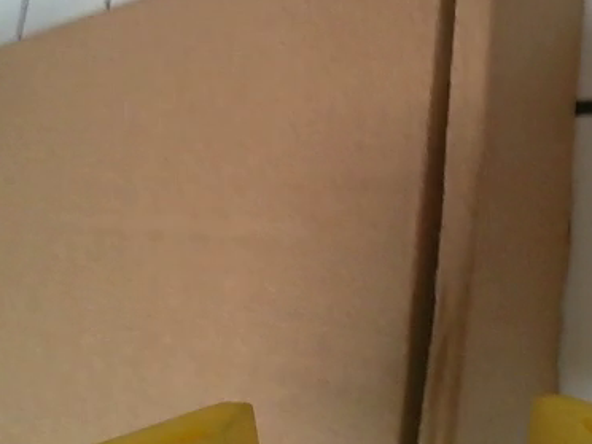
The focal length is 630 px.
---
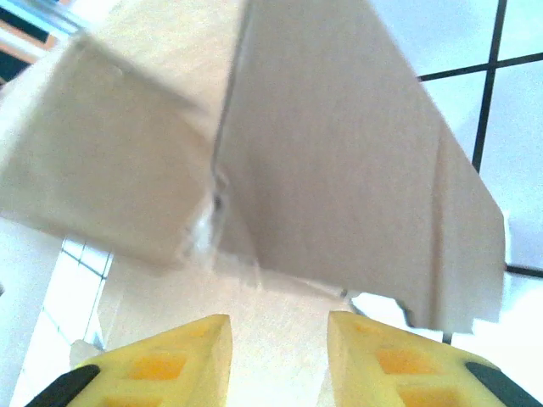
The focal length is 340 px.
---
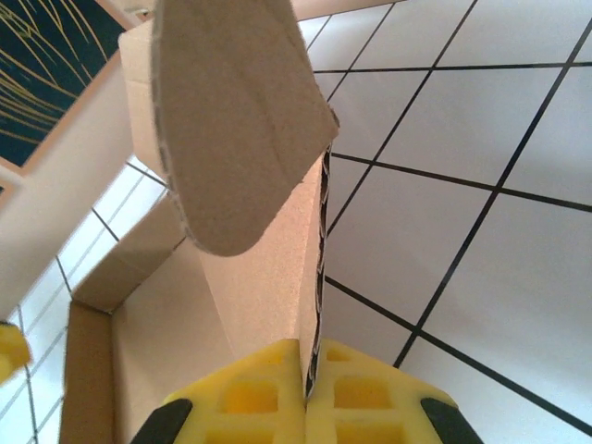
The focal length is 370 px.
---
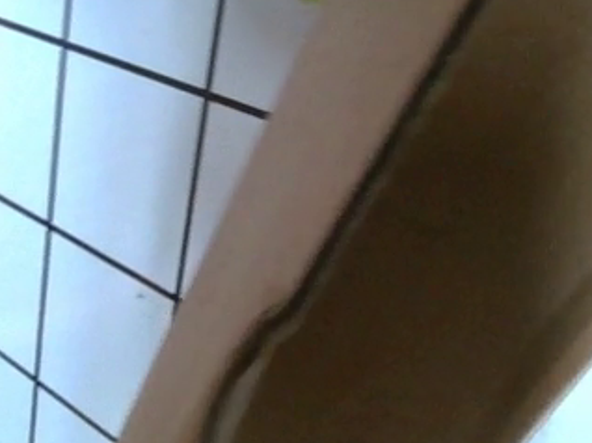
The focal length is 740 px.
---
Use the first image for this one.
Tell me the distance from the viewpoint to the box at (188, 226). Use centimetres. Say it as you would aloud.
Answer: sixteen centimetres
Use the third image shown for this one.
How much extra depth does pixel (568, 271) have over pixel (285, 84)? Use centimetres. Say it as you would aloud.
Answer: eleven centimetres
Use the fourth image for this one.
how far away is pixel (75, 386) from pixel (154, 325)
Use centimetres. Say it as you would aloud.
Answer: eight centimetres
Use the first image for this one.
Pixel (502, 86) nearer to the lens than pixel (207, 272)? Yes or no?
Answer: yes
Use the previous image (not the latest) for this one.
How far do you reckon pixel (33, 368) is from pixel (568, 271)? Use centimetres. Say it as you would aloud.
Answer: fifty-eight centimetres
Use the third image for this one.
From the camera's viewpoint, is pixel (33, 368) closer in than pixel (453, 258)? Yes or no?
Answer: no
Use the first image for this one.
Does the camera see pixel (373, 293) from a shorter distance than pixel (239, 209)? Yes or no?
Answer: yes
